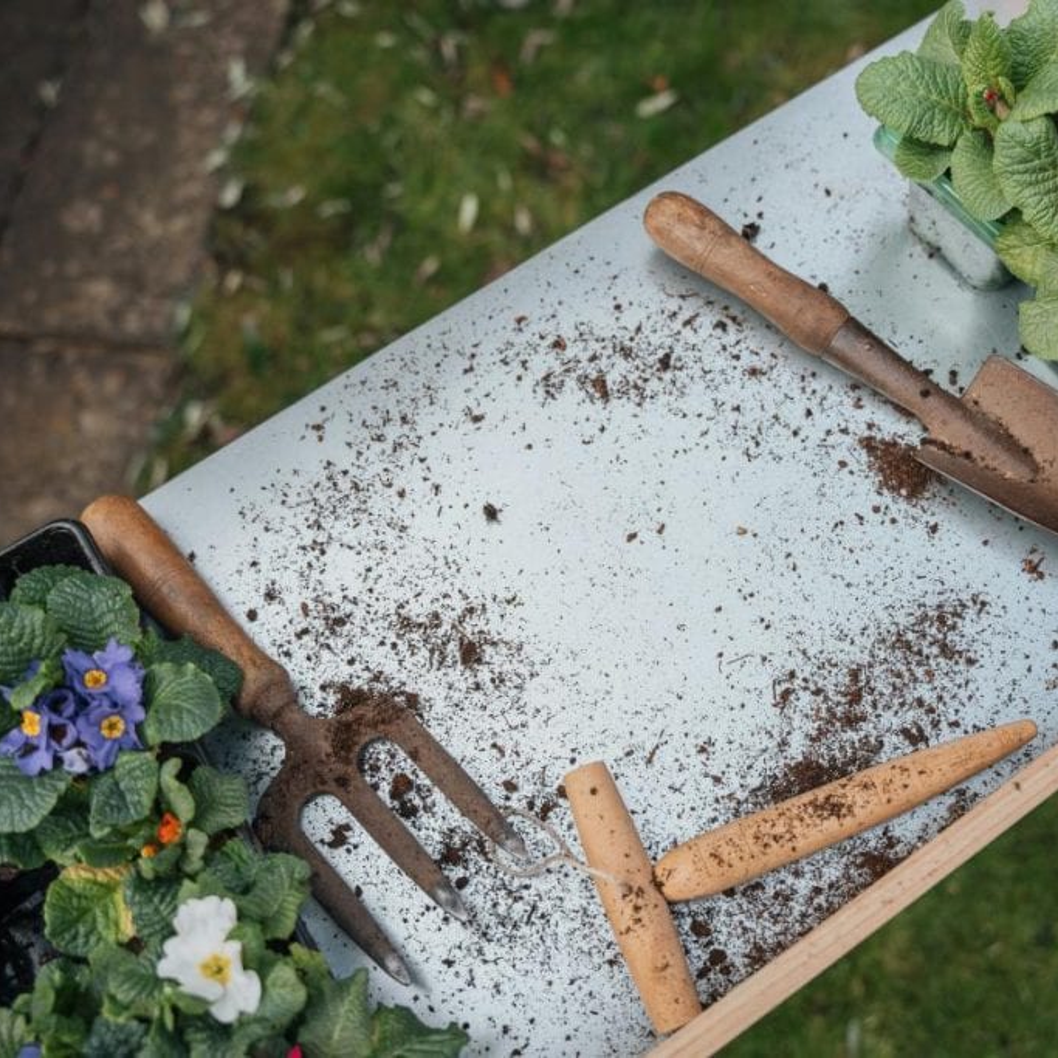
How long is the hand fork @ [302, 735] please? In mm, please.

255 millimetres

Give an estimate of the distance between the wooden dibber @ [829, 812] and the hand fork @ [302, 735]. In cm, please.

24.5 centimetres

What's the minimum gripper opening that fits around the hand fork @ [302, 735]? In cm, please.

8.6 centimetres

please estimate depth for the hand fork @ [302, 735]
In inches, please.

33.7 inches

